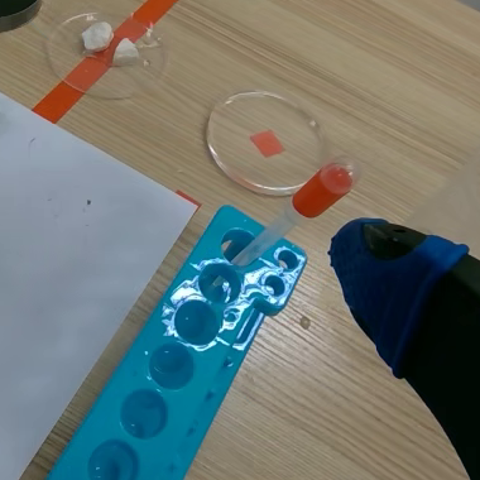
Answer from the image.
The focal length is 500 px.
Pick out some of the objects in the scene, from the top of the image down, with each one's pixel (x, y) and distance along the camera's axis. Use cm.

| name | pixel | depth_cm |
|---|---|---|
| white stone | [97, 37] | 37.4 |
| white stone | [125, 51] | 37.5 |
| clear petri dish | [94, 75] | 37.2 |
| clear petri dish | [265, 142] | 37.3 |
| test tube with orange cap | [335, 180] | 16.5 |

